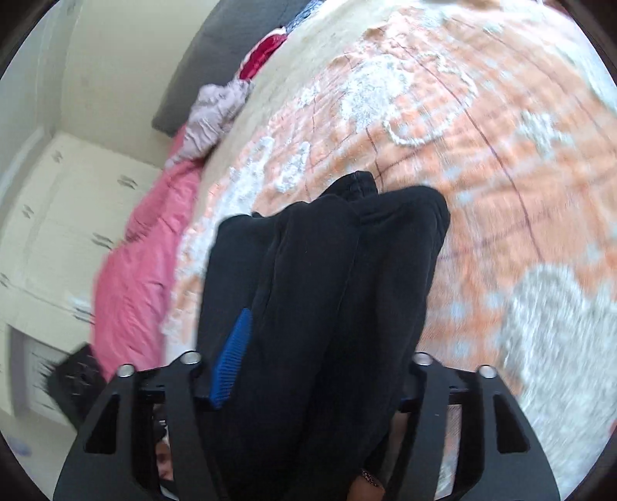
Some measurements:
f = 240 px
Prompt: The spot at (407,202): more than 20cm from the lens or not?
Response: no

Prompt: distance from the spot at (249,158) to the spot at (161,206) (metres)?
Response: 0.775m or so.

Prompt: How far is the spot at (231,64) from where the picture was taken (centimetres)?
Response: 132.3cm or so.

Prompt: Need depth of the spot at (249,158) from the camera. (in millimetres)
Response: Somewhere near 469mm.

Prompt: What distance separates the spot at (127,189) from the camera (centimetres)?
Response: Looks like 208.3cm.

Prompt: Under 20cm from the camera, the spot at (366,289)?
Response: yes

